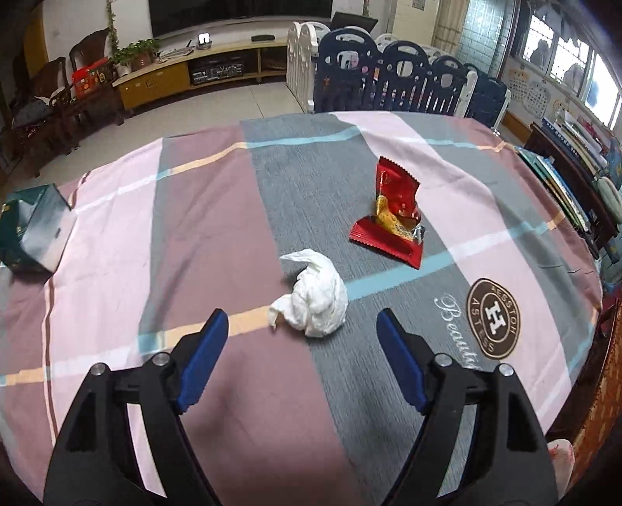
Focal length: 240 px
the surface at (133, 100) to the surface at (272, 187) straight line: 2.102 meters.
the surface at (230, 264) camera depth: 0.186 meters.
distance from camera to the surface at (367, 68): 1.025 meters.
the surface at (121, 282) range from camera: 0.169 meters.
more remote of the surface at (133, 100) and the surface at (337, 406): The surface at (133, 100).
